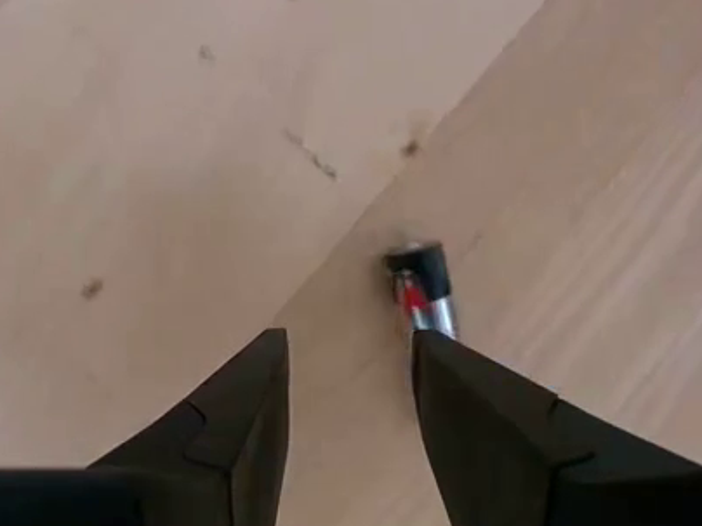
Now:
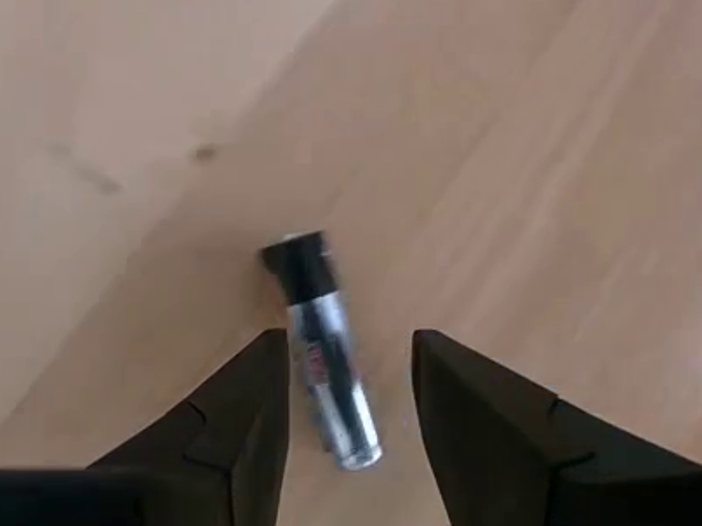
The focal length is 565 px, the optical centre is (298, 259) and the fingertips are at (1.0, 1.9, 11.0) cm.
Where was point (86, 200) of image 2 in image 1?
[308, 186]
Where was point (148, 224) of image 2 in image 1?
[358, 210]
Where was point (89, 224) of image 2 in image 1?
[311, 206]
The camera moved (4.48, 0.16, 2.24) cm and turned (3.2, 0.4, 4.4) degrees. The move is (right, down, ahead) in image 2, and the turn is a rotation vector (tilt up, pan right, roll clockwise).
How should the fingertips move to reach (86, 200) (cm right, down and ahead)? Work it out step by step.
Same point in image 1: (308, 186)
Lens distortion: small
Without the rotation = (308, 186) rotated by (-3.2, -0.4, -4.4) degrees = (300, 217)
Disparity in x = 300 − 86 = 214 px
Pixels from centre = 300 − 298 = 2 px
Depth = (focal length × move right − pixels from centre × move ahead) ÷ disparity = (565 × 4.48 − 2 × 2.24) ÷ 214 = (2531.2 − 4.48) ÷ 214 = 2526.72 ÷ 214 = 11.8 cm
Right of the camera = (x − centre x) × depth ÷ focal length = (86 − 298) × 11.8 ÷ 565 = -4.4 cm
Down from the camera = (y − centre y) × depth ÷ focal length = (200 − 259) × 11.8 ÷ 565 = -1.2 cm
From the fingertips = (right, down, depth) − fingertips = (-4.4, -1.2, 11.8) − (1.0, 1.9, 11.0) = (-5.4, -3.1, 0.8) cm
Between the fingers? no
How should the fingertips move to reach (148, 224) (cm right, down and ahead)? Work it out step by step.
Same point in image 1: (358, 210)
Lens distortion: small
Without the rotation = (358, 210) rotated by (-3.2, -0.4, -4.4) degrees = (351, 237)
Disparity in x = 351 − 148 = 203 px
Pixels from centre = 351 − 298 = 53 px
Depth = (focal length × move right − pixels from centre × move ahead) ÷ disparity = (565 × 4.48 − 53 × 2.24) ÷ 203 = (2531.2 − 118.72) ÷ 203 = 2412.48 ÷ 203 = 11.9 cm
Right of the camera = (x − centre x) × depth ÷ focal length = (148 − 298) × 11.9 ÷ 565 = -3.2 cm
Down from the camera = (y − centre y) × depth ÷ focal length = (224 − 259) × 11.9 ÷ 565 = -0.7 cm
From the fingertips = (right, down, depth) − fingertips = (-3.2, -0.7, 11.9) − (1.0, 1.9, 11.0) = (-4.2, -2.6, 0.9) cm
Between the fingers? no
